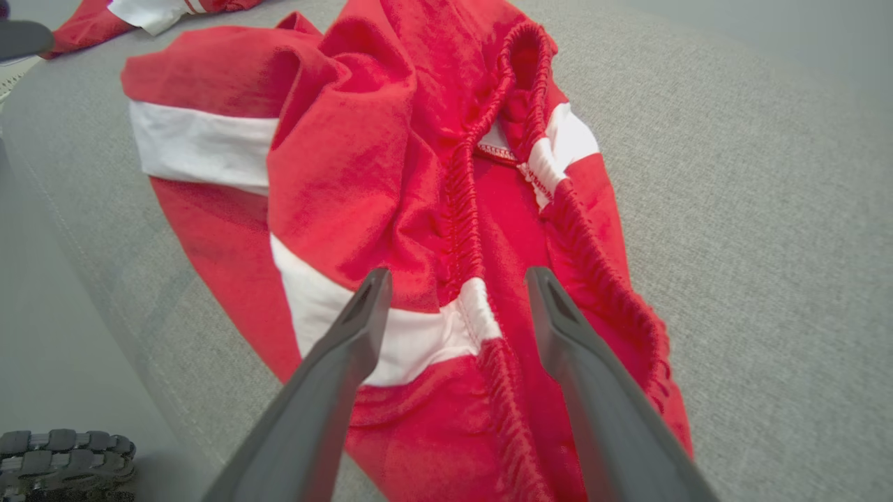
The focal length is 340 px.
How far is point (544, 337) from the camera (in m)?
0.083
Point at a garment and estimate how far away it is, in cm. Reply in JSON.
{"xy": [362, 160], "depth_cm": 11.5}
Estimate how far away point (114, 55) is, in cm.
27.9
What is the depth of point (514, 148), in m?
0.162
